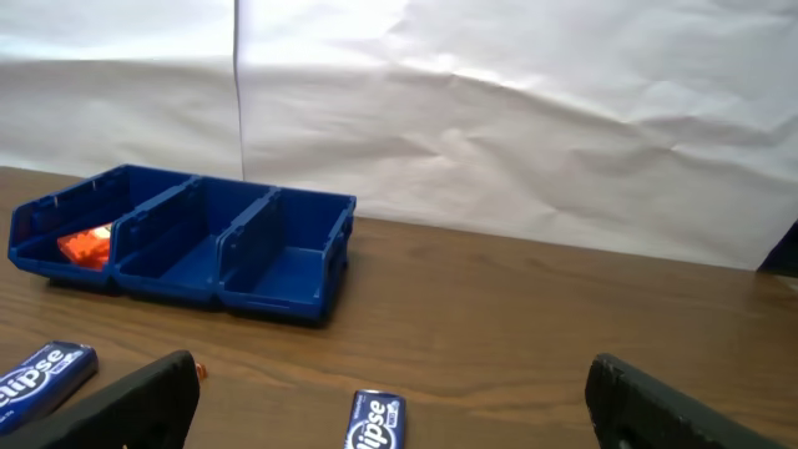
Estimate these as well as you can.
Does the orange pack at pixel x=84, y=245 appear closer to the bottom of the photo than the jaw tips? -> No.
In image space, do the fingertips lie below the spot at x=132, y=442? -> No.
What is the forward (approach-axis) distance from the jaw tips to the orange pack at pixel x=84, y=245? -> Around 26.7 centimetres to go.
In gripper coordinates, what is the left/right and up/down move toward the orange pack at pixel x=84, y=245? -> It's 31.6 centimetres left and 13.2 centimetres down in the gripper's frame.
